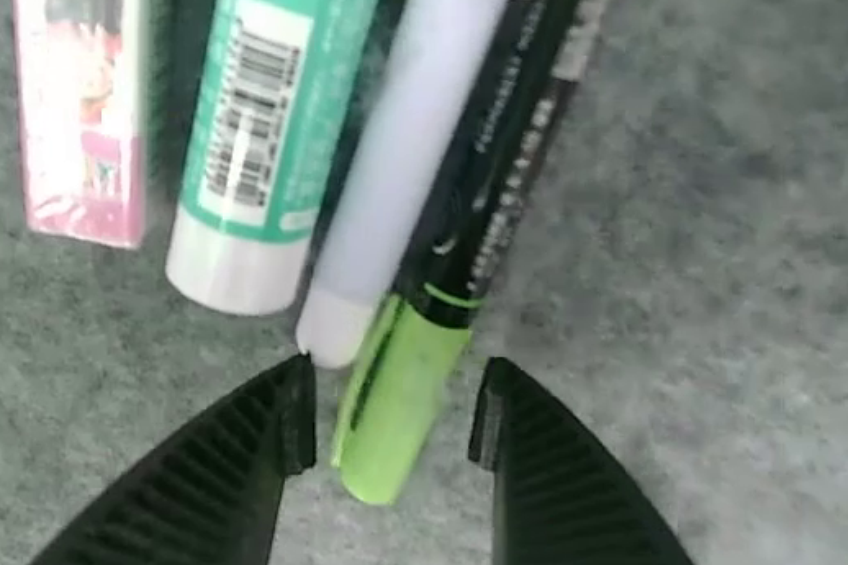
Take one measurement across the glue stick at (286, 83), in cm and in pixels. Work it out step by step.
Actual span ~ 2.0 cm
Endpoints: (205, 60), (348, 101)
Apparent span = sqrt((348 - 205)**2 + (101 - 60)**2) = 149 px
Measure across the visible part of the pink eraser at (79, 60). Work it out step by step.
Actual span ~ 1.7 cm
Endpoints: (15, 60), (144, 60)
Apparent span = 144 - 15 = 129 px
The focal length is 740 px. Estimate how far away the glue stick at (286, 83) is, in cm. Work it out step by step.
Depth = focal length * actual span / apparent span = 740 * 2.0 / 149 = 9.9 cm
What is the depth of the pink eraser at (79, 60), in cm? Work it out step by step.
Depth = focal length * actual span / apparent span = 740 * 1.7 / 129 = 9.8 cm
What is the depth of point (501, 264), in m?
0.12
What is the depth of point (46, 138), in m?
0.10
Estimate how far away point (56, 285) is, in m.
0.13
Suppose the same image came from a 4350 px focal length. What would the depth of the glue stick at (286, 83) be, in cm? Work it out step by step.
Depth = focal length * actual span / apparent span = 4350 * 2.0 / 149 = 58.4 cm
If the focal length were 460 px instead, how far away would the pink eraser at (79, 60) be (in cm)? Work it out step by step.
Depth = focal length * actual span / apparent span = 460 * 1.7 / 129 = 6.1 cm
